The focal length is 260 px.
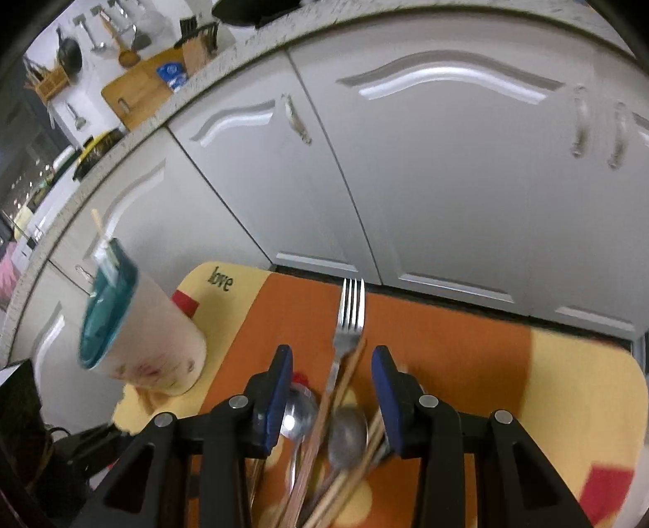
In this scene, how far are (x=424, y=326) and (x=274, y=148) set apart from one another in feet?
1.521

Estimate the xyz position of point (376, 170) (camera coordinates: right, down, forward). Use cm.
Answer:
(9.3, -17.1, 43.7)

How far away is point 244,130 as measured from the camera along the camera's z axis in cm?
47.8

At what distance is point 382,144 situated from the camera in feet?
1.266

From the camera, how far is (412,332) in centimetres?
18.5

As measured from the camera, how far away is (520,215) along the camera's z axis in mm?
341

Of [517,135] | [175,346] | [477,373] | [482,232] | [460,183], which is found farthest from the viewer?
[482,232]

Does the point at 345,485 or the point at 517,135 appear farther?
the point at 517,135

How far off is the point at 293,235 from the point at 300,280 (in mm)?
516

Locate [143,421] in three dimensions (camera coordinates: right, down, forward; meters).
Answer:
(-0.235, 0.193, 0.219)

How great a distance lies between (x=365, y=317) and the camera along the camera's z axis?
0.687ft

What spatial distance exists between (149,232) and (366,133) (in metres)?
0.590

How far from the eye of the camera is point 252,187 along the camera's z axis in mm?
649

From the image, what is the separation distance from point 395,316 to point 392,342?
0.022 metres

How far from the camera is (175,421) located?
0.062 m

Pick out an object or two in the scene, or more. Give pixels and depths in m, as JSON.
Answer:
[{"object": "silver fork", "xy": [349, 308], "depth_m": 0.216}, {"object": "floral holder cup", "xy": [158, 347], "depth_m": 0.187}]

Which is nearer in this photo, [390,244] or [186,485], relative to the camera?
[186,485]

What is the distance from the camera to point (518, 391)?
0.123 metres
